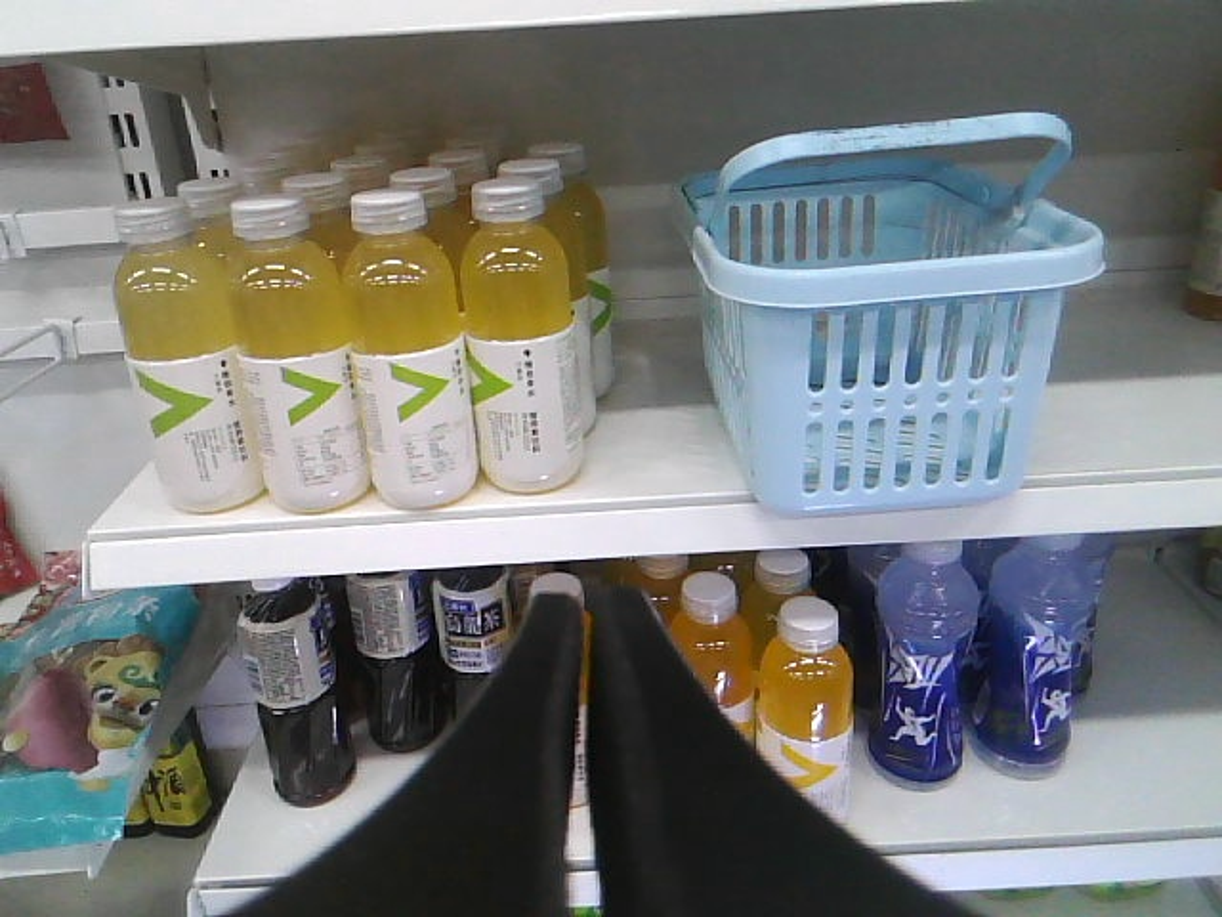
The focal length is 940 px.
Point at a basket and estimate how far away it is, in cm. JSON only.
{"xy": [898, 409], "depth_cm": 49.7}
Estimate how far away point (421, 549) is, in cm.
56.5
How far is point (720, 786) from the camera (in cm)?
7.4
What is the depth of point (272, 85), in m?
0.789
